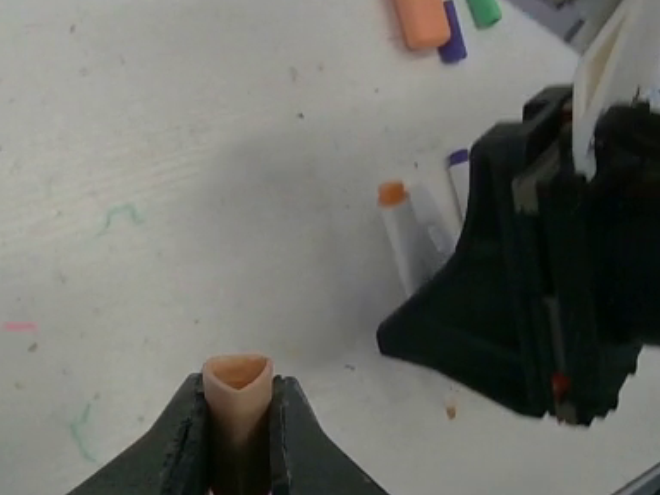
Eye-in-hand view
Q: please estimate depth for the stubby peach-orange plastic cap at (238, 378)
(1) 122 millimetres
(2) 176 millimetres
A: (1) 122 millimetres
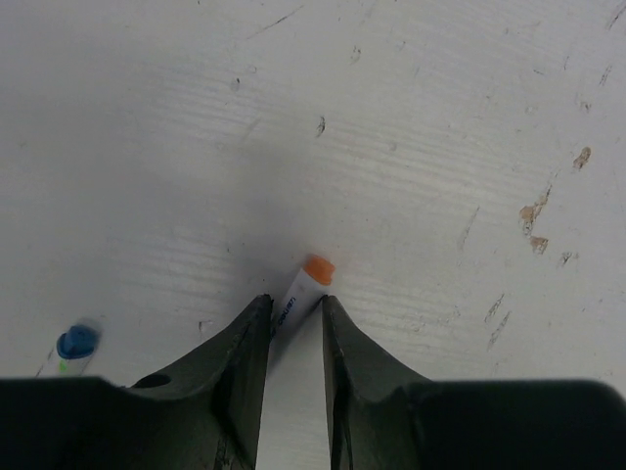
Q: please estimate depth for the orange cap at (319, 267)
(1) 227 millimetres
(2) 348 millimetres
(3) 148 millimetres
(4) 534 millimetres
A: (3) 148 millimetres
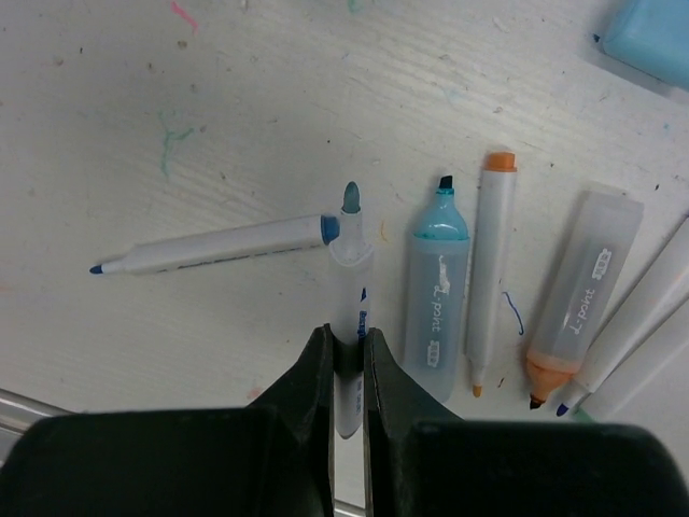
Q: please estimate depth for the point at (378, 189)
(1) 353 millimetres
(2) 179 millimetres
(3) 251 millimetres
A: (2) 179 millimetres
